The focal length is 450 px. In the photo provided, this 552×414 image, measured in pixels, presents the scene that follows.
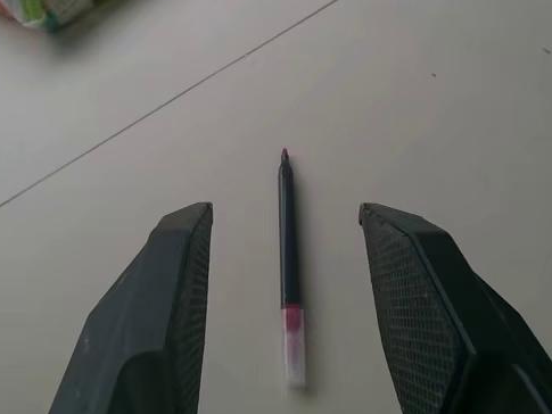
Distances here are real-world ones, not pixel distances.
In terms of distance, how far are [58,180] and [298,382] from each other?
18.6 centimetres

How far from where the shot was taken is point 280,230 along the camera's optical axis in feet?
0.78

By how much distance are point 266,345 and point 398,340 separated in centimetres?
13.0

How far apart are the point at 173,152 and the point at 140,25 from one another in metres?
0.15

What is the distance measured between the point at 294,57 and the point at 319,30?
3.7 cm

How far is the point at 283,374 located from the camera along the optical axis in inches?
7.78

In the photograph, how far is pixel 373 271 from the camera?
0.10 m

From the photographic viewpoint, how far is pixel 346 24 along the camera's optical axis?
0.34m

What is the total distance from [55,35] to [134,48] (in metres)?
0.08

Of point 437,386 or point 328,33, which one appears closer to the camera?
point 437,386

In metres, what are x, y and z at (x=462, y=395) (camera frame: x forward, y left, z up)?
(0.064, -0.025, -0.026)

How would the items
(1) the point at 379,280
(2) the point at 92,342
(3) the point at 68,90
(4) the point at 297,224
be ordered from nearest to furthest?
(2) the point at 92,342, (1) the point at 379,280, (4) the point at 297,224, (3) the point at 68,90

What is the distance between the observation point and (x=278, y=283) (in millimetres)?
222

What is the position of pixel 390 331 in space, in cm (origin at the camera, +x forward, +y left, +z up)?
(8.8, -2.2, -2.4)

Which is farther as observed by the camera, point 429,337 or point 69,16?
point 69,16

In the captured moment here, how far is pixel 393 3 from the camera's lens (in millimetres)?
349

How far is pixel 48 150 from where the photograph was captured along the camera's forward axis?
0.28 metres

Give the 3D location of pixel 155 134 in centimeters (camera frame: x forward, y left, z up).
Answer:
(28.6, 7.9, 4.7)

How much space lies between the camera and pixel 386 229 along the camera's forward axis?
0.294 feet

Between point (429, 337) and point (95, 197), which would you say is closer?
point (429, 337)

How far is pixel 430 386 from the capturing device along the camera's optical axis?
0.231 feet

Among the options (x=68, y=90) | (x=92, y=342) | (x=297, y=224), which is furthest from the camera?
(x=68, y=90)

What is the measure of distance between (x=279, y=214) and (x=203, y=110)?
0.326ft
